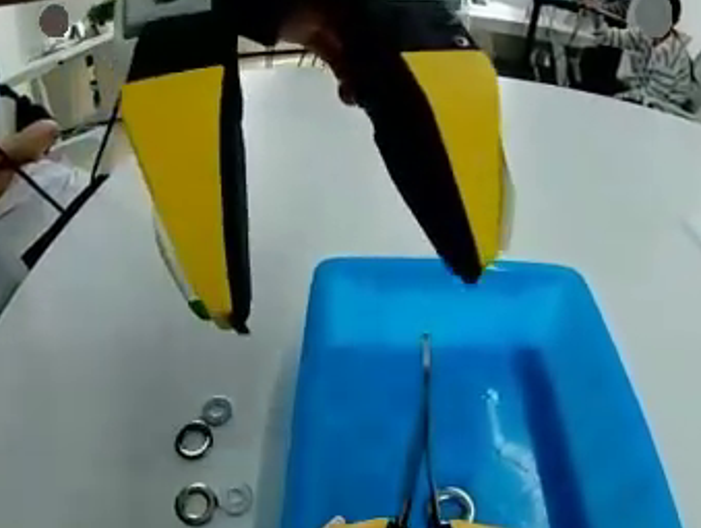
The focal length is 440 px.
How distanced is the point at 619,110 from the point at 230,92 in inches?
29.37

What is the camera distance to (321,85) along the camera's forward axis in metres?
0.612

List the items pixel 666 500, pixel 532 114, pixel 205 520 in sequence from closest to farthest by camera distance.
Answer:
pixel 666 500, pixel 205 520, pixel 532 114

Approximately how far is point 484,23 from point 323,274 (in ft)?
6.990

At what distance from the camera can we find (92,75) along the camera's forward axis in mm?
3013

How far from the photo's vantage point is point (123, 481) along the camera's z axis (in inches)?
6.39

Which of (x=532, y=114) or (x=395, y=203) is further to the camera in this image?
(x=532, y=114)

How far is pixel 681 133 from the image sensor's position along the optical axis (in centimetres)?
57.2

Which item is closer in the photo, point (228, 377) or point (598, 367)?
point (598, 367)

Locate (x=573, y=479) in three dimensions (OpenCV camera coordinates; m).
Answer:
(0.092, 0.089, 0.149)

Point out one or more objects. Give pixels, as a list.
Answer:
- tweezers (424, 411)

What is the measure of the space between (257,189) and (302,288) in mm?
137

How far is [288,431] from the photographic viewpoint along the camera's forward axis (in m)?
0.184

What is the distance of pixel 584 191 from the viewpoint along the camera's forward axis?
360 millimetres

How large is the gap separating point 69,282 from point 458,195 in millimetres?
305

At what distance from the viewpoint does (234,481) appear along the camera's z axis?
0.164 m

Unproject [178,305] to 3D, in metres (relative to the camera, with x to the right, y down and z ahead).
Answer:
(-0.105, 0.022, 0.252)

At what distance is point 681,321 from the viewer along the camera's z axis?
0.745ft
